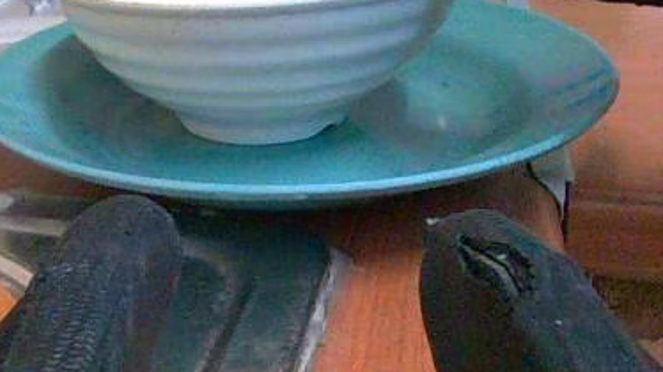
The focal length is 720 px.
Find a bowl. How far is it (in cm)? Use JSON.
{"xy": [252, 27], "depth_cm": 19.9}
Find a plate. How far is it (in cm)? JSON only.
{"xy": [509, 84], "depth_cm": 27.8}
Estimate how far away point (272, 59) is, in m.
0.209
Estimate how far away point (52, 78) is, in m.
0.294
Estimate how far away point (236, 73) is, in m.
0.216
